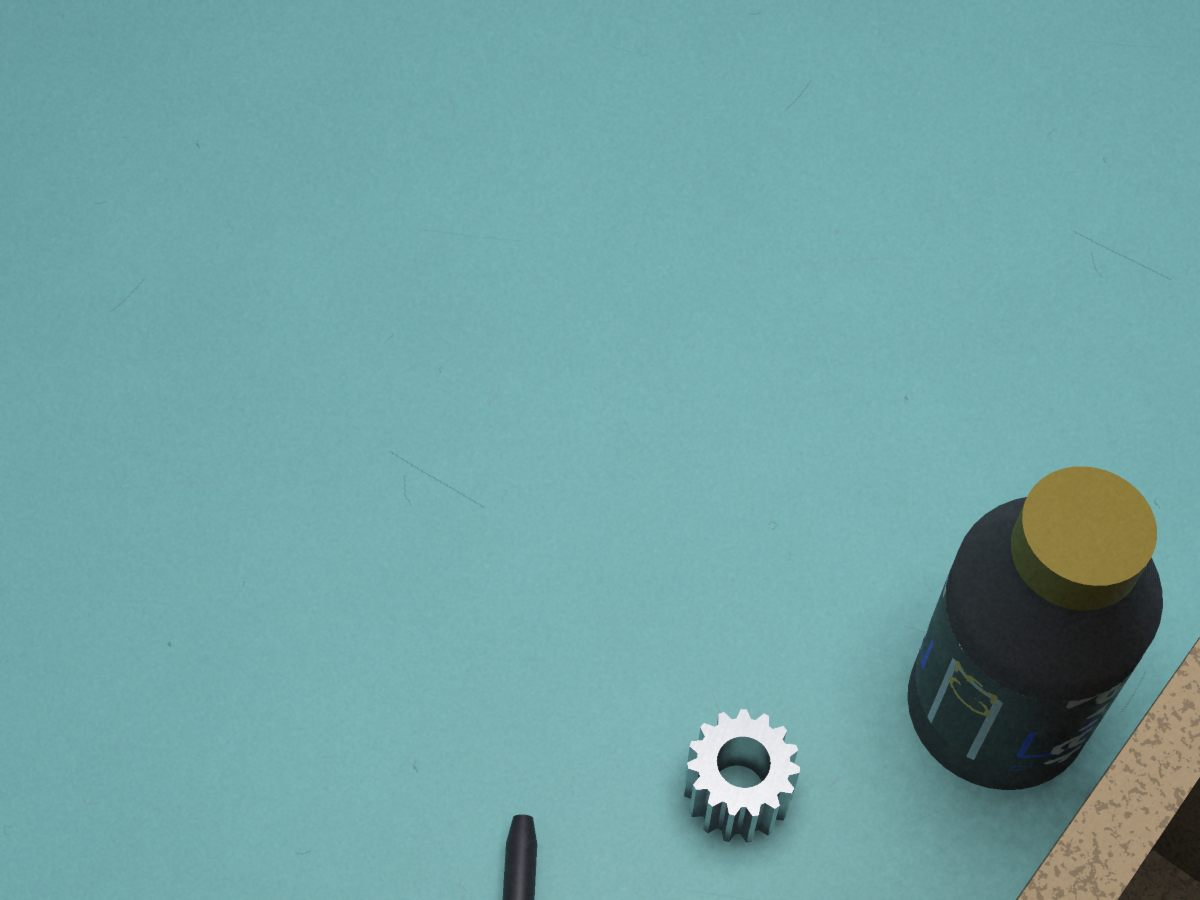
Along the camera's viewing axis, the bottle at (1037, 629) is 42.9 cm out.
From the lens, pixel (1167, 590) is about 52.8 cm away.
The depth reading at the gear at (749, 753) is 49.2 cm.
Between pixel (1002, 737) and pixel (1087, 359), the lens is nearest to pixel (1002, 737).
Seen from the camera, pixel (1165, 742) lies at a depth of 27.3 cm.
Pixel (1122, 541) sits 41.7 cm from the camera.
